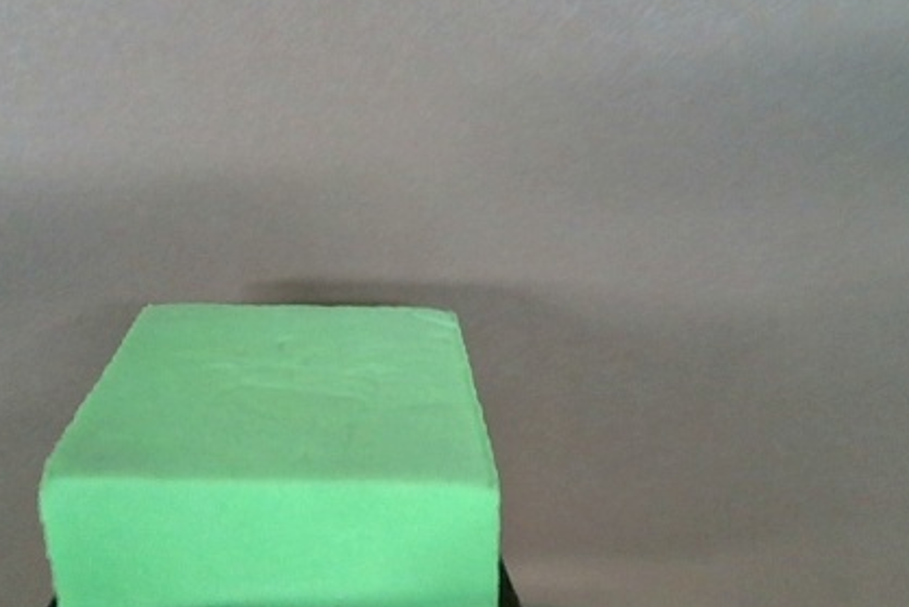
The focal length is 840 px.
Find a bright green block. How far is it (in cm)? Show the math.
Position in the image: (268, 499)
Edges: (46, 535), (496, 535)
Size in the image = 496 - 46 = 450 px
Real size ≈ 5.7 cm
Depth = focal length · real size / size in the image = 840 · 5.7 / 450 = 10.6 cm
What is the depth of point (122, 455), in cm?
11.0
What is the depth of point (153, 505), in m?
0.105
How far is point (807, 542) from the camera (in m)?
0.203
